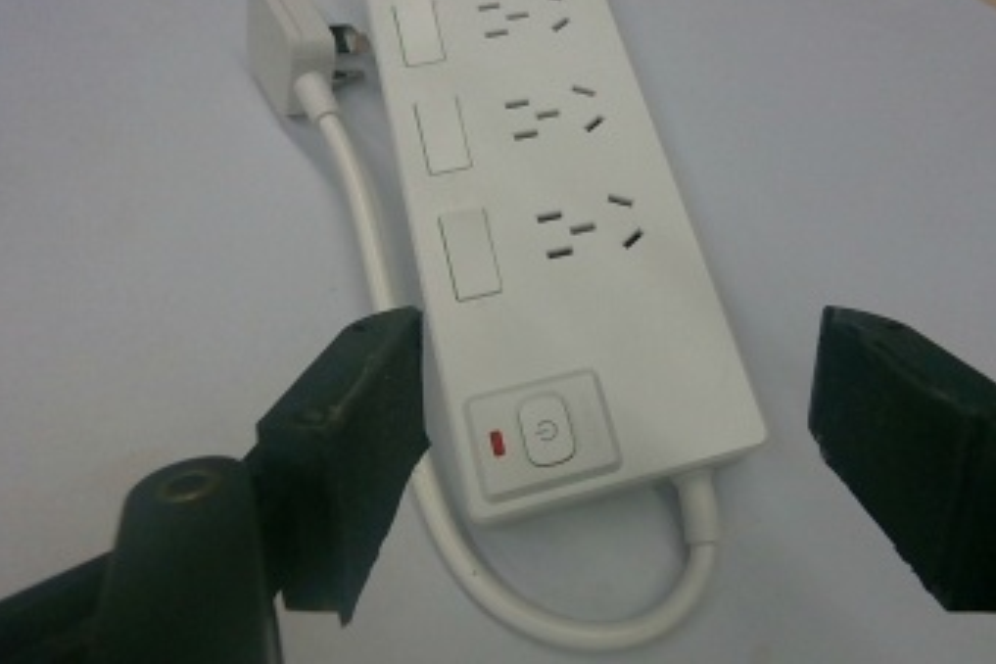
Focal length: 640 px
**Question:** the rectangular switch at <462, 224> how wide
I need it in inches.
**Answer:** About 0.6 in across.

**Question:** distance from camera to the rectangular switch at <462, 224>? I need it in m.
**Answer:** I'd say 0.196 m.

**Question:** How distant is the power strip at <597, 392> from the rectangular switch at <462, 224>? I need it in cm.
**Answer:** Straight line: 6.6 cm.

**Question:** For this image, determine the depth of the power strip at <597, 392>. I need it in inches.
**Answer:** Approximately 7.0 in.

